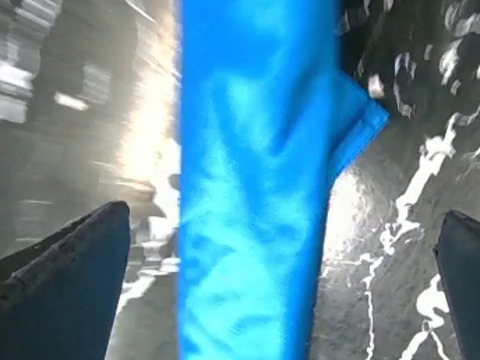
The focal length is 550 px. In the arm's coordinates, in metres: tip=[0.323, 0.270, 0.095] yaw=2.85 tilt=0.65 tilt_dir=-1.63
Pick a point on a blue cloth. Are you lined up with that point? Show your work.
Blue cloth: pixel (275, 122)
Where the gripper would land if lowered vertically: (307, 161)
Gap right in the image ≈ -0.011 m
Gap up in the image ≈ 0.016 m
Image right, in the arm's axes = (cos(yaw), sin(yaw)) = (cos(2.85), sin(2.85)) = (-0.958, 0.287)
Image up, in the arm's axes = (-sin(yaw), cos(yaw)) = (-0.287, -0.958)
Move = gap right · image right + gap up · image up = -0.011 · (-0.958, 0.287) + 0.016 · (-0.287, -0.958) = (0.006, -0.018) m
Goal = tip + move = (0.323, 0.270) + (0.006, -0.018) = (0.329, 0.252) m
Distance to move = √(0.006² + (-0.018)²) = 0.019 m
Lined up (within 0.02 m)? 0.019 < 0.02, so yes
